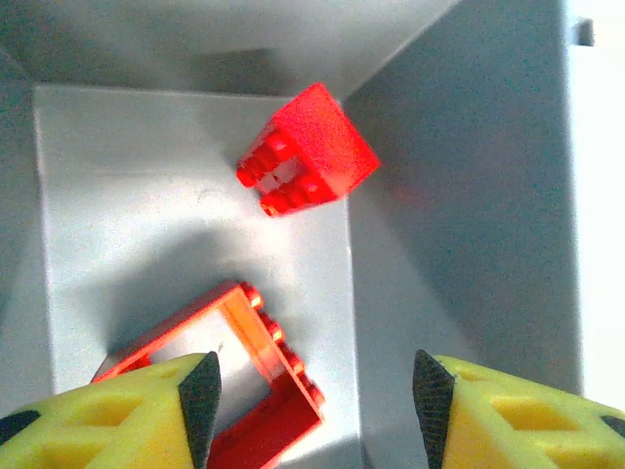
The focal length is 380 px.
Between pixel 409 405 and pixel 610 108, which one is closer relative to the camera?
pixel 409 405

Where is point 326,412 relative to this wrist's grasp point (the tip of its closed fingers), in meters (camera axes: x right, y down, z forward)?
(0.006, 0.051, 0.088)

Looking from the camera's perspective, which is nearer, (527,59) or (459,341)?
(527,59)

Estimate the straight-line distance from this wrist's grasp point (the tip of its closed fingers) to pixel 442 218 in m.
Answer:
0.07

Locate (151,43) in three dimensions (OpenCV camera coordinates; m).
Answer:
(-0.053, -0.063, 0.125)

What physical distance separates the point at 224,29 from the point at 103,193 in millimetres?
80

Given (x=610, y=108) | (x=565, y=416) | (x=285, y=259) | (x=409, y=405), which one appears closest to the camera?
(x=565, y=416)

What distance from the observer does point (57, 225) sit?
147 millimetres

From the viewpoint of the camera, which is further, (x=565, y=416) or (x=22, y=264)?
(x=22, y=264)

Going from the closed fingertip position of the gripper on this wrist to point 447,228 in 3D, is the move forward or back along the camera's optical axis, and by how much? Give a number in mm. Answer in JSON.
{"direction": "forward", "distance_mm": 29}

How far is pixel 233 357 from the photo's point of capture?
167 mm

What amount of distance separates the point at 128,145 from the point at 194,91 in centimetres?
3.5

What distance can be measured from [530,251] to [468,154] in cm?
3.4

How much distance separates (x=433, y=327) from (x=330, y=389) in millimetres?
72

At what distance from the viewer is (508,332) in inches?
3.98

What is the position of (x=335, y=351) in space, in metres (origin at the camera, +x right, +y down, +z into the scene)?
(0.011, 0.056, 0.182)

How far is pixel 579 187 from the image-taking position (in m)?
0.08

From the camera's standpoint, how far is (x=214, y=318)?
164 mm

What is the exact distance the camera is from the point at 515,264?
0.322 ft

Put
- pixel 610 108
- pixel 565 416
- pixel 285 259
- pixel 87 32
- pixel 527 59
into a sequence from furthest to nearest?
pixel 610 108
pixel 285 259
pixel 87 32
pixel 527 59
pixel 565 416

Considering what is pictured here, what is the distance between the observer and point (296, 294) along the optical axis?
176mm

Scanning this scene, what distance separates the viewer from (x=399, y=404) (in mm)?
155

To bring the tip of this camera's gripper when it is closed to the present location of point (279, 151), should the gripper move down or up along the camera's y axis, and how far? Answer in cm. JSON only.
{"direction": "up", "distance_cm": 5.9}

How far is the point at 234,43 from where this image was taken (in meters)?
0.13

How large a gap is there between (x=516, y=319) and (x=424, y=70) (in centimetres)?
8.4

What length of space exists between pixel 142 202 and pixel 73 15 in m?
0.07

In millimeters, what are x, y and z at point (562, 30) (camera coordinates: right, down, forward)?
(55, -45, 83)
